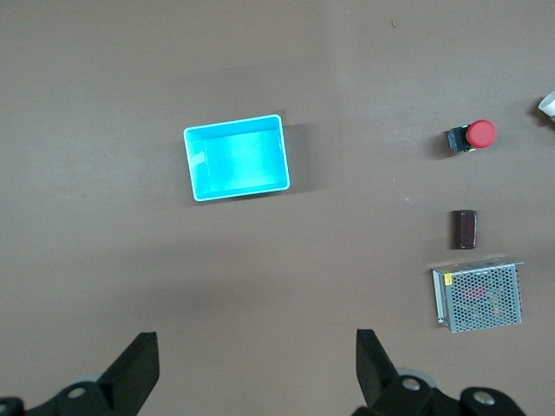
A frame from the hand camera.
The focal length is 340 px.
[request] Based on this wrist cam shot, is the red button at (480, 133) left of where the TCP is now? True or false?
[reply] false
[request] In gripper-forward terms, how far away is the red button at (480, 133) from the tips?
[reply] roughly 12.2 inches
